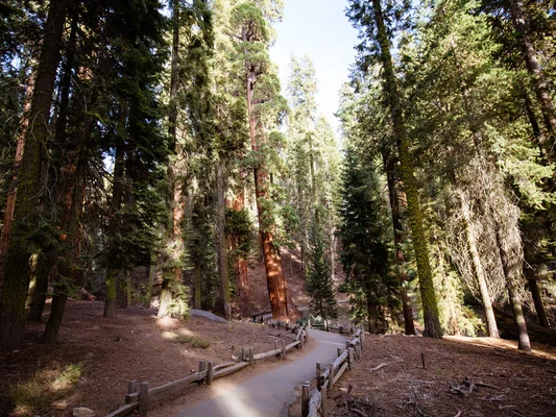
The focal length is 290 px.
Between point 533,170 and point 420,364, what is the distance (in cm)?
890

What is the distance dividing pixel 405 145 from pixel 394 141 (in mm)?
1278

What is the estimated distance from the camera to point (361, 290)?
20.0 meters

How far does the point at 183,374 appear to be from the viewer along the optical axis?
7.56 meters

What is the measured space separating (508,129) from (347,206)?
1039 centimetres

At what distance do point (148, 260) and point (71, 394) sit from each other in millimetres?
4239

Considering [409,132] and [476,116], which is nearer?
[476,116]

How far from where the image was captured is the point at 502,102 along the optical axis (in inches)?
538

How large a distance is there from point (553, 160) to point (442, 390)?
1214cm

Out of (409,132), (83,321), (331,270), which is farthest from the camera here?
(331,270)

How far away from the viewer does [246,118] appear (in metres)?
18.4

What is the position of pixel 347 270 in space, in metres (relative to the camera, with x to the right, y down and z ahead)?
(4.93, 4.42, 20.72)

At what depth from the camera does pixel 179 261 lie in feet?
41.7

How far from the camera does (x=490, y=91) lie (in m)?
12.8

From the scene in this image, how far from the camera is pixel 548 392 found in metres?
6.23

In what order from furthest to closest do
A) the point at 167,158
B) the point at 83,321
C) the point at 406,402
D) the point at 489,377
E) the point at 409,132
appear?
the point at 409,132 → the point at 167,158 → the point at 83,321 → the point at 489,377 → the point at 406,402

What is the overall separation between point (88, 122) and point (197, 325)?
9.47 meters

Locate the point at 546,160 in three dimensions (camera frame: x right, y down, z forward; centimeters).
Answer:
(1223, -222, 1371)

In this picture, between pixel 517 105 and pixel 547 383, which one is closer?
pixel 547 383

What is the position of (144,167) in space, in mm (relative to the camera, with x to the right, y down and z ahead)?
(-5007, -1539, 10542)

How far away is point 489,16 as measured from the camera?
37.8 ft

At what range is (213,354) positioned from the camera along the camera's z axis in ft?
31.2

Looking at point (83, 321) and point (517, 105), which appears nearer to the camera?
point (83, 321)
